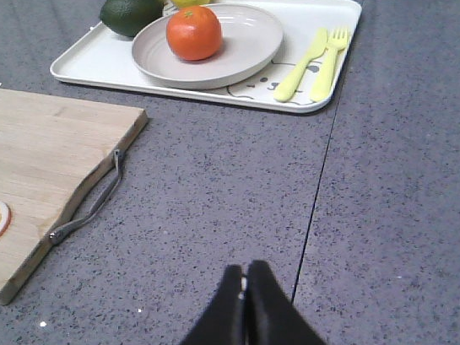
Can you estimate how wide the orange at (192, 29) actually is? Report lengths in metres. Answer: roughly 0.068 metres
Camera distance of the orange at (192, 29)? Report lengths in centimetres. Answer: The depth is 50.9 centimetres.
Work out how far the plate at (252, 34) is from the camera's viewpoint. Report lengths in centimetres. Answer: Somewhere near 59.2 centimetres.
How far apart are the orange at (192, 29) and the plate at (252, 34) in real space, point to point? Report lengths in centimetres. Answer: Best guess: 11.5 centimetres.
